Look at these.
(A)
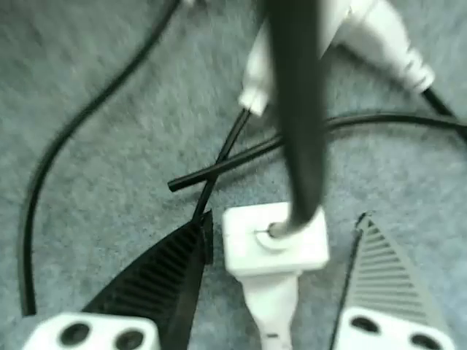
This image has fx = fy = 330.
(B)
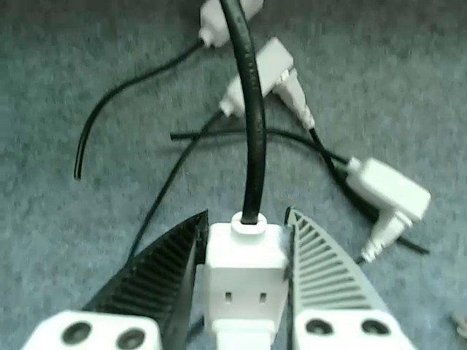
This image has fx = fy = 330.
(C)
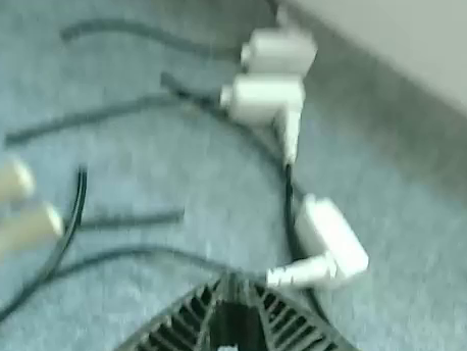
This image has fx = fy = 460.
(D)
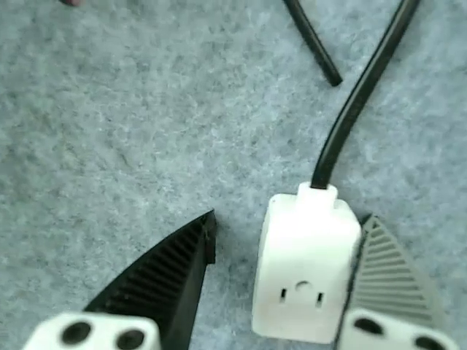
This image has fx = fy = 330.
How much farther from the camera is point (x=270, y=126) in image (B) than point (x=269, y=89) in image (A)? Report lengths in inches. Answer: 5.1 in.
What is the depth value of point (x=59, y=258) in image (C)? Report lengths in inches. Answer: 9.9 in.
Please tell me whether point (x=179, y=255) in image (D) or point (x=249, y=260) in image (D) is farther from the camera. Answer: Point (x=249, y=260) in image (D).
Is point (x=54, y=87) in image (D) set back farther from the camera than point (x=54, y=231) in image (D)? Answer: No.
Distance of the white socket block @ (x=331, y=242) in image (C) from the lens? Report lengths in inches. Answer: 10.7 in.
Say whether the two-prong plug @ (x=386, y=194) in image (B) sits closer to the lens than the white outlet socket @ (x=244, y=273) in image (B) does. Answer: No.
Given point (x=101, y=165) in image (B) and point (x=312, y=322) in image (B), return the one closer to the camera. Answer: Point (x=312, y=322) in image (B).
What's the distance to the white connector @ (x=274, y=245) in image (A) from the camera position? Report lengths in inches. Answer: 4.1 in.
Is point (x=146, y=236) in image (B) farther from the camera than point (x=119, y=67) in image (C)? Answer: No.
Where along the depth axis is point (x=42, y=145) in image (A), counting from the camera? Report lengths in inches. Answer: 5.6 in.
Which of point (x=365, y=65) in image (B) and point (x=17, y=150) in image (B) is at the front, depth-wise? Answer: Point (x=17, y=150) in image (B).
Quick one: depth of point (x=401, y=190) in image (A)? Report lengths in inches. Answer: 5.1 in.
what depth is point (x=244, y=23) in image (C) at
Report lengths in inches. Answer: 15.4 in.
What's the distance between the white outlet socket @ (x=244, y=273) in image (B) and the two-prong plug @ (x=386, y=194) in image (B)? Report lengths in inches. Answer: 5.8 in.
